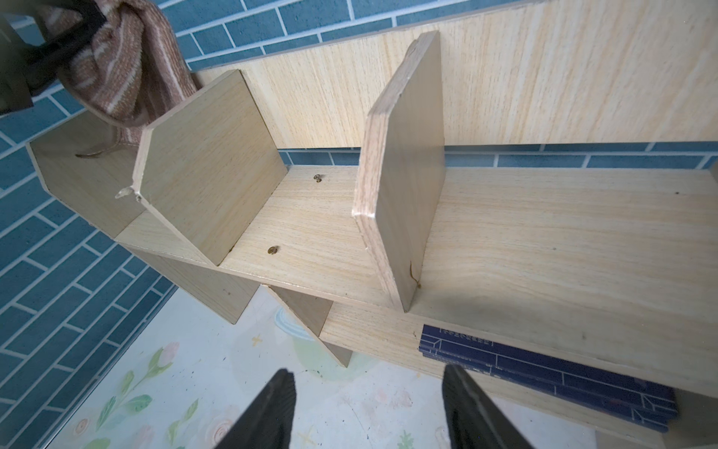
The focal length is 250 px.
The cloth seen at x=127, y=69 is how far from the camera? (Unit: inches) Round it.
The depth of the cloth seen at x=127, y=69 is 8 inches.
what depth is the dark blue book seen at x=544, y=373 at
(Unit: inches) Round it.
In camera coordinates, the dark blue book seen at x=544, y=373 has a depth of 9 inches.
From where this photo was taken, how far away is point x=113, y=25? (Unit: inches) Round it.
The depth at point x=113, y=25 is 8 inches.
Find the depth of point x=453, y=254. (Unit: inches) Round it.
The distance between the lens and point x=453, y=254 is 8 inches.
